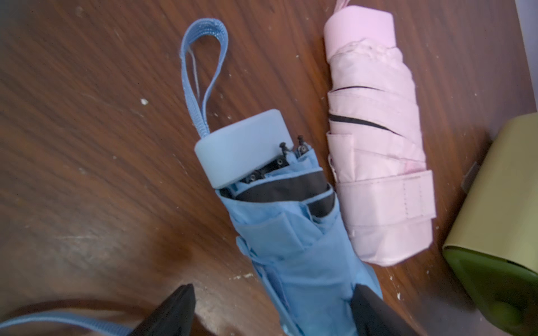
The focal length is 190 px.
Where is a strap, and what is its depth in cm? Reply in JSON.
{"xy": [204, 27], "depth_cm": 10.4}
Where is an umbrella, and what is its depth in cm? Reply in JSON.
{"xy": [384, 179], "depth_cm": 12.8}
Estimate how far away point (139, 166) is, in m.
0.10
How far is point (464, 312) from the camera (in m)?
0.26
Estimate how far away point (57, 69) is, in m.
0.08
